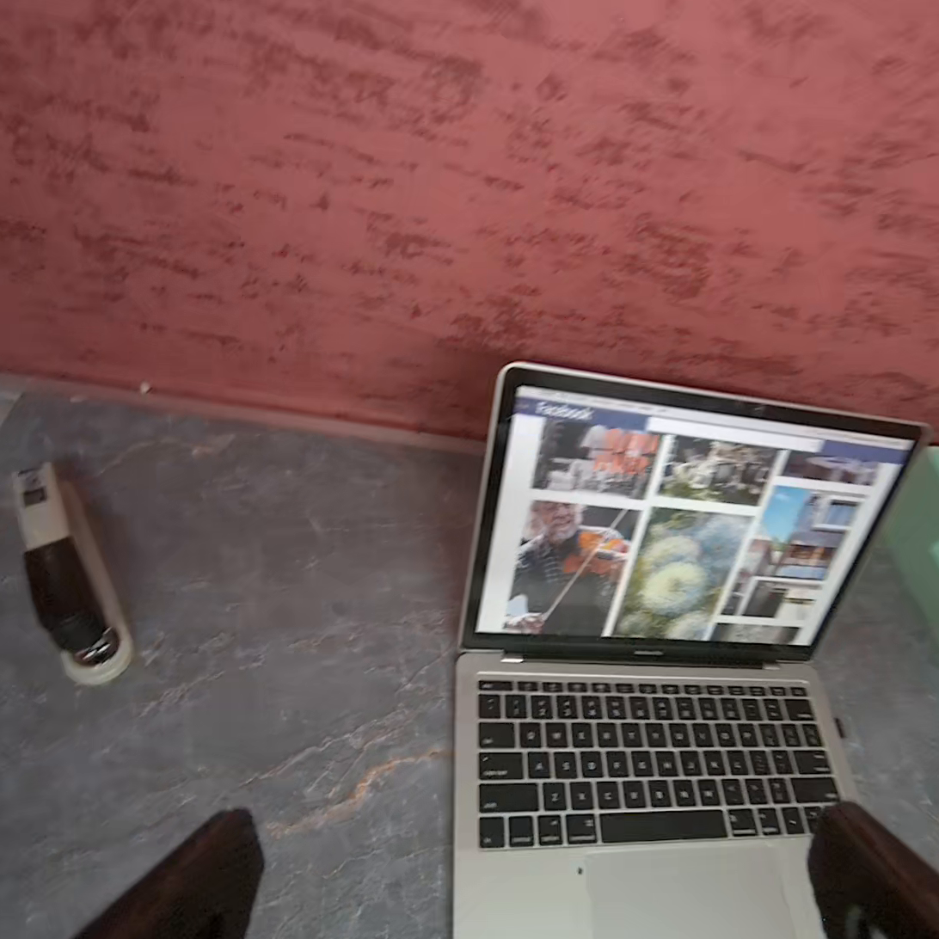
Distance the end effector must still advance to come level with the laptop @ (682, 515)? Answer: 29.1 centimeters
Should the TCP slide left or right to align with the laptop @ (682, 515)? Answer: right
